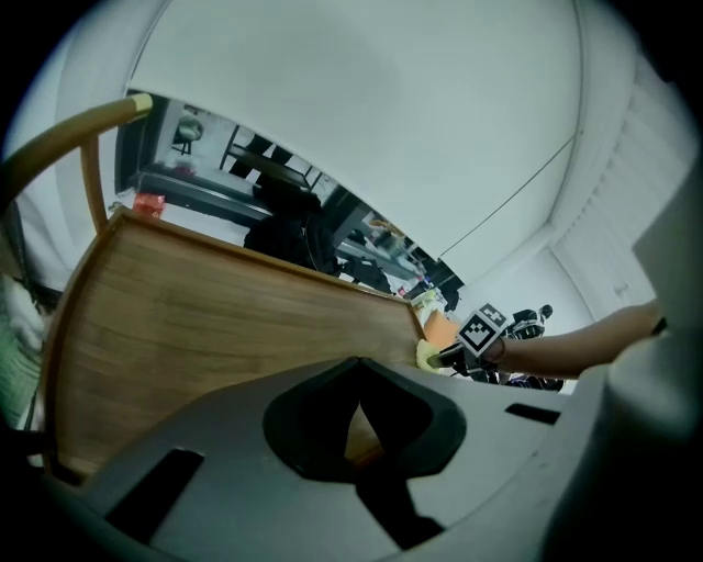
Input: How far is the surface at column 357, row 154 from where the picture was taken? Measure in cm. Roughly is fine.
Output: 45
Input: In this picture, how far from the camera is the surface at column 282, row 327? Measure in cm. Roughly is fine.
Output: 20
Input: Work out which of the surface at column 383, row 216 and the surface at column 425, row 288 is closer to the camera.
Output: surface at column 383, row 216
Input: If I'm looking through this camera, how far away is the surface at column 431, row 274? Measure in cm. Roughly is fine.
Output: 200
Input: Relative to the camera, is the surface at column 349, row 157 farther off than the surface at column 278, row 283? (Y/N)
Output: Y
